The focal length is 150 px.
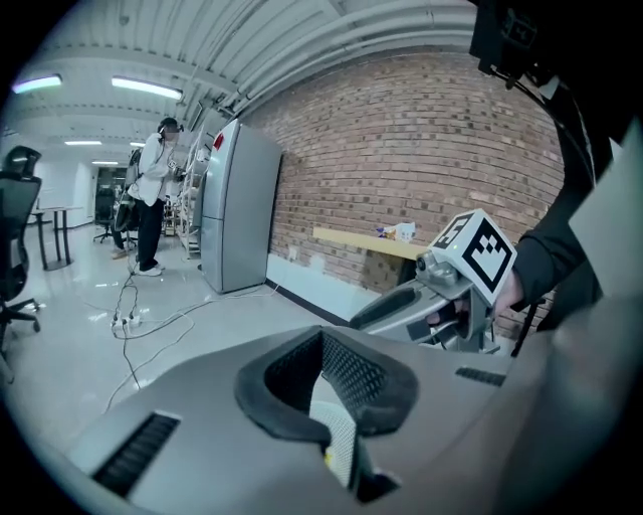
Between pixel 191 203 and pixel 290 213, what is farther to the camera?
pixel 191 203

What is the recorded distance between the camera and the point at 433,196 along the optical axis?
0.756m

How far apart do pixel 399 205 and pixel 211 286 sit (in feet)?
5.847

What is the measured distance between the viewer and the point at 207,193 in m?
1.193

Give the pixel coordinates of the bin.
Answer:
[338, 437]

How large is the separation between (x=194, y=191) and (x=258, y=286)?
190.3 centimetres

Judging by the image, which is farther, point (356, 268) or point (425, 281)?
point (356, 268)

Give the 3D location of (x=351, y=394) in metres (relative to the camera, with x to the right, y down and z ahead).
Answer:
(0.017, 0.079, 0.067)

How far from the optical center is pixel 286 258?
151.0cm

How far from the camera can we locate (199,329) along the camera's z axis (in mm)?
777

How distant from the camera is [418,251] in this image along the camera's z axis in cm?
32.3

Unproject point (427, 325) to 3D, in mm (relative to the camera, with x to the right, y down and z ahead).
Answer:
(96, 64, 114)

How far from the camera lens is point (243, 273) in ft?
4.568

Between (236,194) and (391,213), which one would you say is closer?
(391,213)

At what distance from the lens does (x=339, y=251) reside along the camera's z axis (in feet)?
3.818

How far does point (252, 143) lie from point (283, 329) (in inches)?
61.34

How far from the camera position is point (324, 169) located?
117.8 centimetres

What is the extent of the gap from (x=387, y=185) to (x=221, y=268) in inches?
57.17
